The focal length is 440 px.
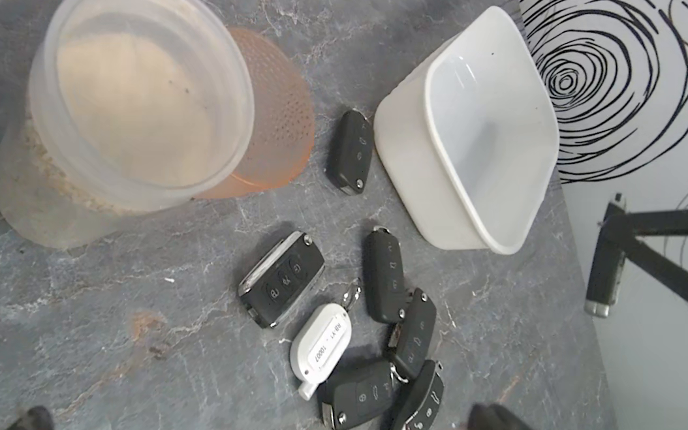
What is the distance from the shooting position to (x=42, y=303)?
0.609 ft

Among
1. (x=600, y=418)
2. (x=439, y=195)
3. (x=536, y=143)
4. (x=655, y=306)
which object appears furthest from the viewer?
(x=655, y=306)

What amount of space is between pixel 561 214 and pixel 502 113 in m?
0.197

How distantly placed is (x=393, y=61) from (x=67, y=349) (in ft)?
1.204

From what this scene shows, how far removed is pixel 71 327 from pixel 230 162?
5.18 inches

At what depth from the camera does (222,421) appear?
24.7 centimetres

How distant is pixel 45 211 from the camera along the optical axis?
0.141m

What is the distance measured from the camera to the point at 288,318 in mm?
293

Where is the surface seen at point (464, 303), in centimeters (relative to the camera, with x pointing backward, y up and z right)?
(-45.3, -7.6, 10.8)

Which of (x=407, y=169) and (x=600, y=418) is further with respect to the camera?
(x=600, y=418)

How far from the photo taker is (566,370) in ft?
1.926

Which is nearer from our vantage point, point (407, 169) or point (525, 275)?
point (407, 169)

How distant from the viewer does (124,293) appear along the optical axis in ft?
0.705

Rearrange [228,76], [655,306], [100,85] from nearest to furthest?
[100,85]
[228,76]
[655,306]

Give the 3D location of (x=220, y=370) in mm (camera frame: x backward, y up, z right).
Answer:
(-251, -83, -72)

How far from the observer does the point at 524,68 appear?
51.8cm

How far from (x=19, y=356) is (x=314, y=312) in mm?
176

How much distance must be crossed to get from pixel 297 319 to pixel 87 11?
0.752 feet

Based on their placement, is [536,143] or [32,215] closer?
[32,215]

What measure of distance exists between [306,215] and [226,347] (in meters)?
0.106

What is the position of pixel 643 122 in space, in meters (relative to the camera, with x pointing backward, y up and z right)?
(-0.691, 0.125, 0.404)

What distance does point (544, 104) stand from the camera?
0.528 metres

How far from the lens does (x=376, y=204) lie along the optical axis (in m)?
0.381
